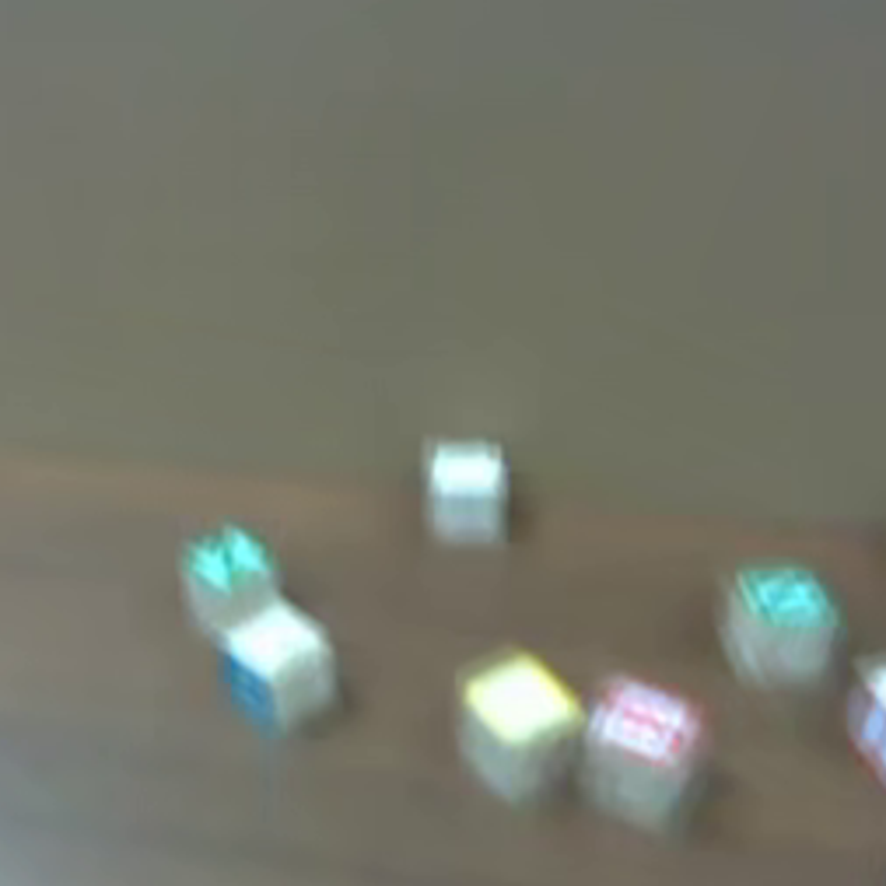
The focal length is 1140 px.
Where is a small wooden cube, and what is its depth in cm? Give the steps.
Position in the image: (520, 702)
Endpoints: (471, 769), (558, 682)
Span in pixels = √((558 - 471)² + (769 - 682)²) = 123 px
True span ≈ 4.4 cm
Distance = focal length · true span / span in pixels = 1140 · 4.4 / 123 = 40.8 cm
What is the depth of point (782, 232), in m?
0.46
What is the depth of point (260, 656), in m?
0.43
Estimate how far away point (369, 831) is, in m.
0.39
